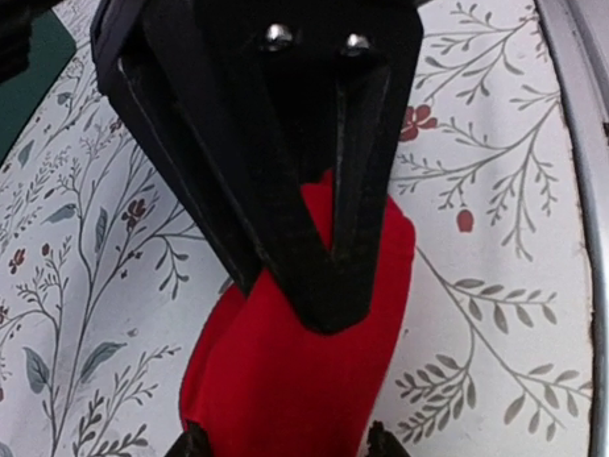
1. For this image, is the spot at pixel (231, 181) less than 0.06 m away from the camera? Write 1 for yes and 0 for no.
0
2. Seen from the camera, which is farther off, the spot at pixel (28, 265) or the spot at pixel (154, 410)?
the spot at pixel (28, 265)
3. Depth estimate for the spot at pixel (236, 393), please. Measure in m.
approximately 0.091 m
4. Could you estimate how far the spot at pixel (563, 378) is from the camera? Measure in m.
approximately 0.098 m
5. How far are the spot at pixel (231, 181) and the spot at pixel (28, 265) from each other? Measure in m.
approximately 0.194 m
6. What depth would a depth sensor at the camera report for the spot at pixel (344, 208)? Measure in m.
approximately 0.102 m
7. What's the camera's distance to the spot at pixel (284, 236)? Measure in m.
approximately 0.088 m
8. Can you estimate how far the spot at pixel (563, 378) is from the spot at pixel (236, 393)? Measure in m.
approximately 0.081 m
